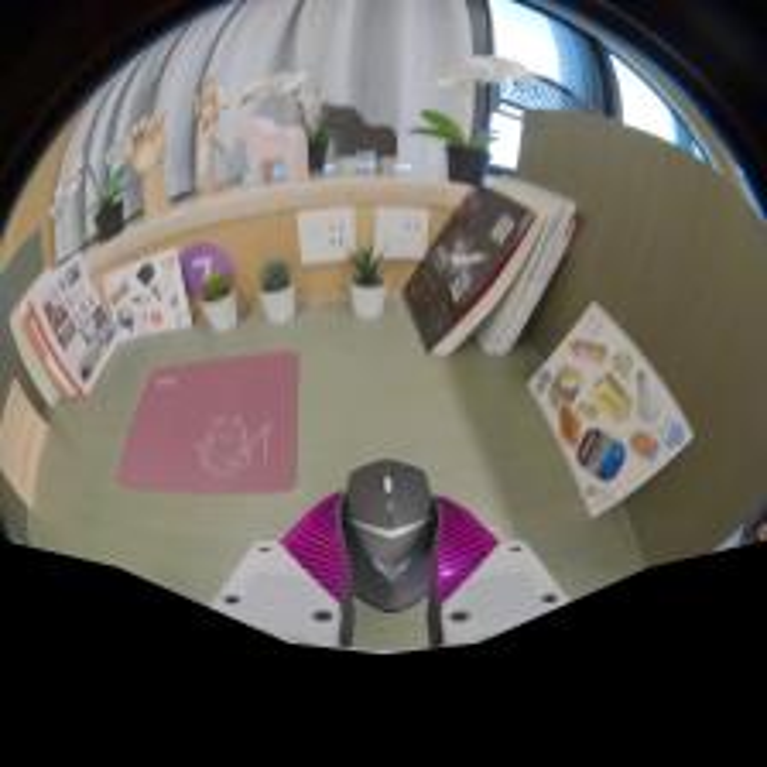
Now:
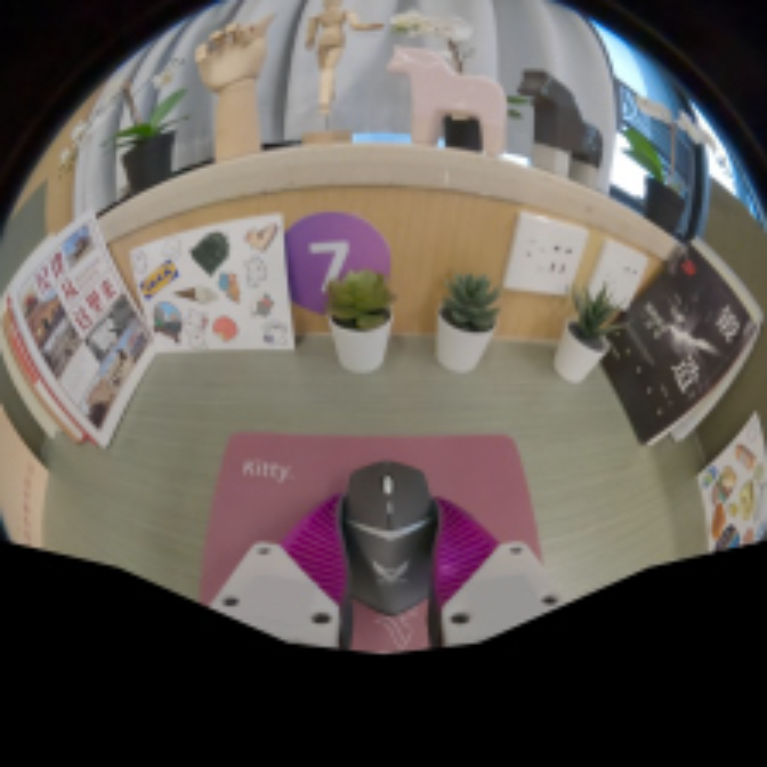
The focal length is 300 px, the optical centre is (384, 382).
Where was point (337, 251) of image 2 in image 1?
[206, 263]
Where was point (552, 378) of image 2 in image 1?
[349, 317]
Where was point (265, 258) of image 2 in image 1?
[171, 274]
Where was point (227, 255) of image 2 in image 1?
[153, 274]
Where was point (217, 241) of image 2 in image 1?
[148, 267]
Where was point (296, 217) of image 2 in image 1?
[184, 248]
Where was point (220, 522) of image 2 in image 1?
[141, 408]
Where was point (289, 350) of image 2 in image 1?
[188, 325]
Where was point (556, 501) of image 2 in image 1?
[318, 384]
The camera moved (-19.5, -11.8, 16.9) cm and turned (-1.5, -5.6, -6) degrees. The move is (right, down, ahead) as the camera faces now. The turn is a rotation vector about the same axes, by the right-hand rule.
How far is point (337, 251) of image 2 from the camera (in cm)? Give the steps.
In image 1: (206, 263)
Lens distortion: too large to triangulate
Depth: about 27.0 cm
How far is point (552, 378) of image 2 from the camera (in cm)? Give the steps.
In image 1: (349, 317)
Lens distortion: too large to triangulate
Depth: about 31.1 cm
